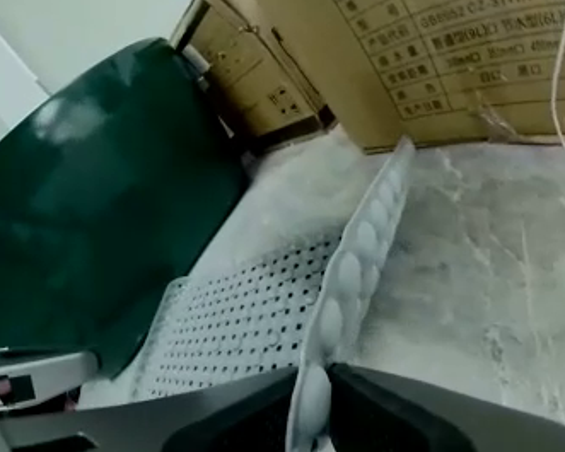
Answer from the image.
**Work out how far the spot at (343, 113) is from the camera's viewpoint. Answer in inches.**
about 17.6 inches

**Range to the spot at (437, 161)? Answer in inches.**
about 14.1 inches

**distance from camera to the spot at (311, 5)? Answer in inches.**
about 12.1 inches

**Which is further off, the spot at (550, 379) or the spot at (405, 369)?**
the spot at (405, 369)

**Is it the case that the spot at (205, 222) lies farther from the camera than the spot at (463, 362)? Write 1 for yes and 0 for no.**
1

